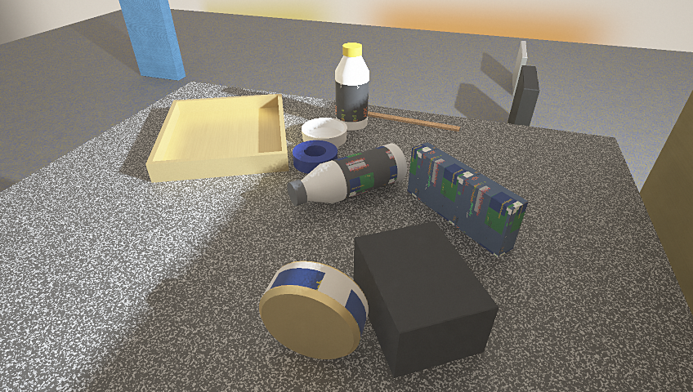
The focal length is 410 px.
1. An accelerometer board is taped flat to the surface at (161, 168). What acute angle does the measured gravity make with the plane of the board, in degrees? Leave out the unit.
0
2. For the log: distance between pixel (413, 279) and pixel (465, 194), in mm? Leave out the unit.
155
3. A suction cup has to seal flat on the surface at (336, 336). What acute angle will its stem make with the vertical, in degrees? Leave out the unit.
90
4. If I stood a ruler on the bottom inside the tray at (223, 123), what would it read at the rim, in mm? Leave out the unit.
22
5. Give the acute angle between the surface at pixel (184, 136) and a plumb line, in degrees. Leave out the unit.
90
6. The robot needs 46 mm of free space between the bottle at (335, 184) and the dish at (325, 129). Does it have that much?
Yes
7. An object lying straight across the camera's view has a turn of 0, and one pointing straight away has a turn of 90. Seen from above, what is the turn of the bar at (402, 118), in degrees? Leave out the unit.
22
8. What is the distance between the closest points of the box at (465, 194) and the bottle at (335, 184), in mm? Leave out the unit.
9
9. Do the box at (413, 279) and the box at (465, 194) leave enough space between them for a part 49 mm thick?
Yes
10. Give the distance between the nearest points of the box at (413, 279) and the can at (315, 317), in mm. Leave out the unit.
9
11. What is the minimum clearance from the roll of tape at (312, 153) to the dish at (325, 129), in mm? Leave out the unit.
4
